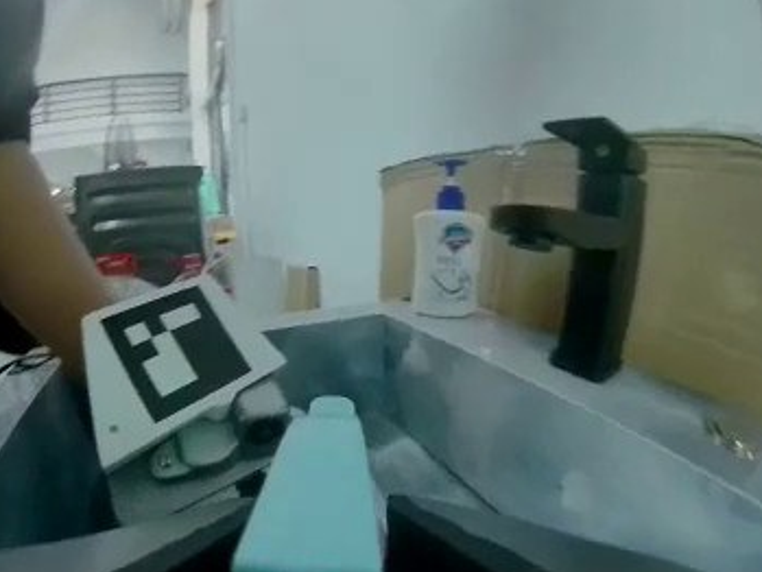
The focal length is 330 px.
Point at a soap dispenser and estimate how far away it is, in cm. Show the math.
Pixel: (444, 263)
Edge pixels: (415, 240), (481, 240)
Span in pixels = 481 - 415 = 66 px
Physical span: about 7.2 cm
Distance from the camera = focal length * physical span / span in pixels = 330 * 7.2 / 66 = 36.0 cm
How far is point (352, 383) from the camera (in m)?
0.39
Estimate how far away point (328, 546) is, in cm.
7.4
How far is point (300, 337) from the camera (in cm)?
35.2
